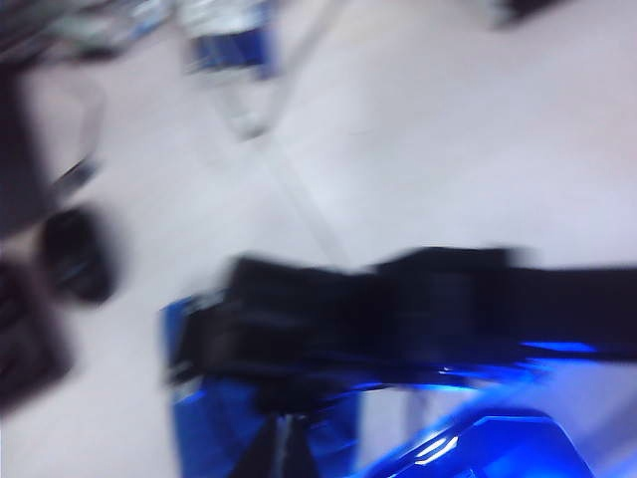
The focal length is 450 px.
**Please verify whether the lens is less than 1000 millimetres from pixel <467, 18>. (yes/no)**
yes

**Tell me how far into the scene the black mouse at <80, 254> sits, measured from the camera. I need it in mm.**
Depth: 437 millimetres.

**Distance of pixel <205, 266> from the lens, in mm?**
Depth: 464 millimetres.

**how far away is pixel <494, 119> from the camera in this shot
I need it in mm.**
Pixel <494, 119> sits about 516 millimetres away.

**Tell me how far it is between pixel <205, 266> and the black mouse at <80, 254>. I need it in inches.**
They're about 4.6 inches apart.

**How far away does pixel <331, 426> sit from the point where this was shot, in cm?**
About 34.9 centimetres from the camera.

